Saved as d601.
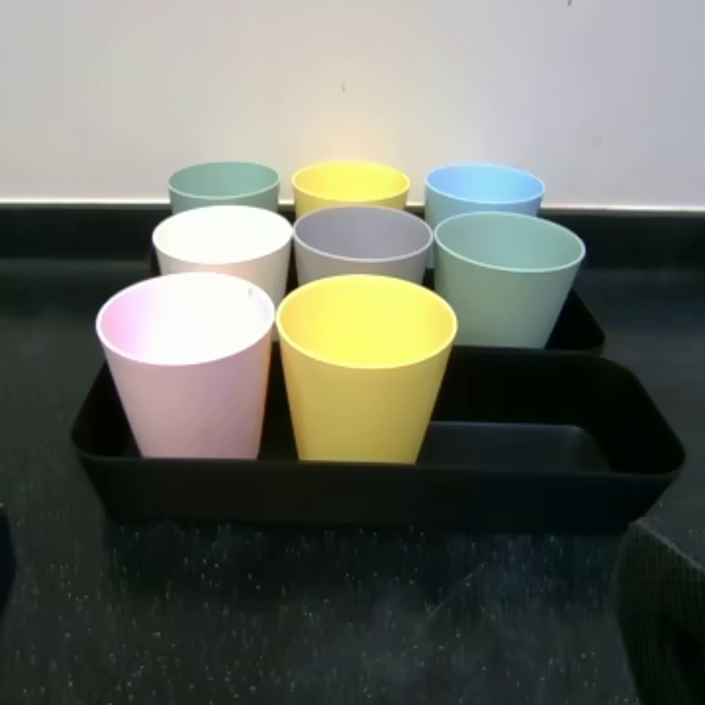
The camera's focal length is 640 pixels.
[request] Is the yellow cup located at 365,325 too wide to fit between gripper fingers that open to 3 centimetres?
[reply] Yes.
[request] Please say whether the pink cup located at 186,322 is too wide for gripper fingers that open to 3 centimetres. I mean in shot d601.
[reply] Yes.
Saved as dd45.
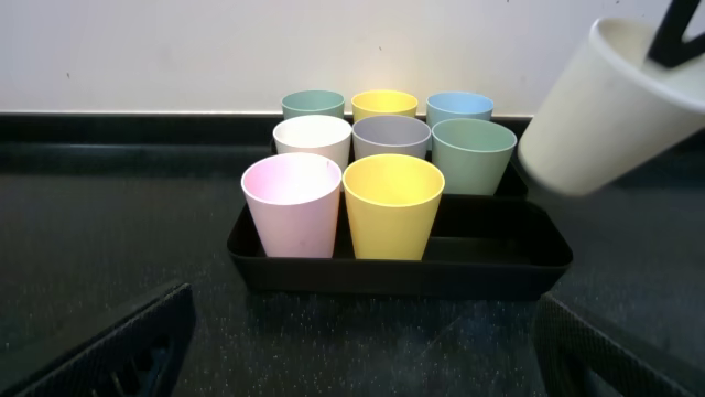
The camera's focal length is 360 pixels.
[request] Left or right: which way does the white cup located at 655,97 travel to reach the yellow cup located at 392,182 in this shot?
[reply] left
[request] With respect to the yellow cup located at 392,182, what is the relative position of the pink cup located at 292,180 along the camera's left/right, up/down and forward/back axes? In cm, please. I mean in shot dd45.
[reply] left: 9; up: 0; back: 0
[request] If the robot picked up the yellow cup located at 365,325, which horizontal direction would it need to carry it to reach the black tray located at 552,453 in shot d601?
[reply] right
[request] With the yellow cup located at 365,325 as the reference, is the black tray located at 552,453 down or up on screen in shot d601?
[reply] down
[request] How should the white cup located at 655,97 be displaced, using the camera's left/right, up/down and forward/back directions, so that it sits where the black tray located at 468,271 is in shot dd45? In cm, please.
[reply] left: 7; down: 11; forward: 8
